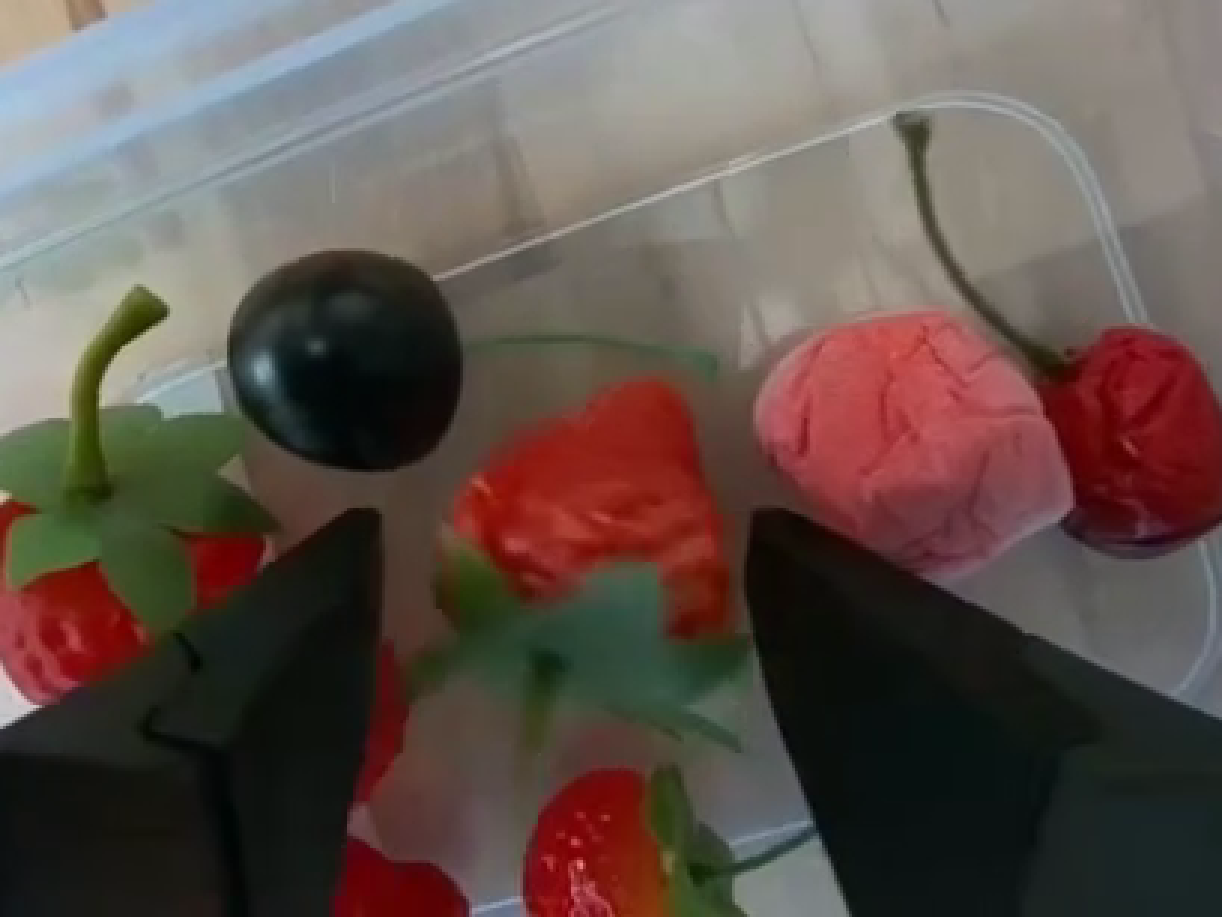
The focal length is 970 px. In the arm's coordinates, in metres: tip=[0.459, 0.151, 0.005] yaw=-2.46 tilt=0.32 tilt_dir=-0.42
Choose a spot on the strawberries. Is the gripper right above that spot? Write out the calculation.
Strawberries: at (587, 509)
Going straight down, the gripper lands at: (586, 560)
Error right in the picture ~ 0.001 m
Error up in the picture ~ 0.009 m
Picture right, in the arm's axes = (cos(yaw), sin(yaw)) = (cos(-2.46), sin(-2.46)) = (-0.777, -0.630)
Picture up, in the arm's axes = (-sin(yaw), cos(yaw)) = (0.630, -0.777)
Move = error right * picture right + error up * picture up = 0.001 * (-0.777, -0.630) + 0.009 * (0.630, -0.777) = (0.005, -0.008) m
Goal = tip + move = (0.459, 0.151) + (0.005, -0.008) = (0.464, 0.143) m
Length of the move = sqrt(0.005**2 + (-0.008)**2) = 0.009 m
Lined up (within 0.02 m)? 0.009 < 0.02, so yes
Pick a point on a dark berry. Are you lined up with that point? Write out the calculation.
Dark berry: at (345, 359)
Going straight down, the gripper lands at: (586, 560)
Error right in the picture ~ -0.023 m
Error up in the picture ~ 0.024 m
Picture right, in the arm's axes = (cos(yaw), sin(yaw)) = (cos(-2.46), sin(-2.46)) = (-0.777, -0.630)
Picture up, in the arm's axes = (-sin(yaw), cos(yaw)) = (0.630, -0.777)
Move = error right * picture right + error up * picture up = -0.023 * (-0.777, -0.630) + 0.024 * (0.630, -0.777) = (0.033, -0.004) m
Goal = tip + move = (0.459, 0.151) + (0.033, -0.004) = (0.492, 0.147) m
Length of the move = sqrt(0.033**2 + (-0.004)**2) = 0.033 m
Lined up (within 0.02 m)? 0.033 >= 0.02, so no
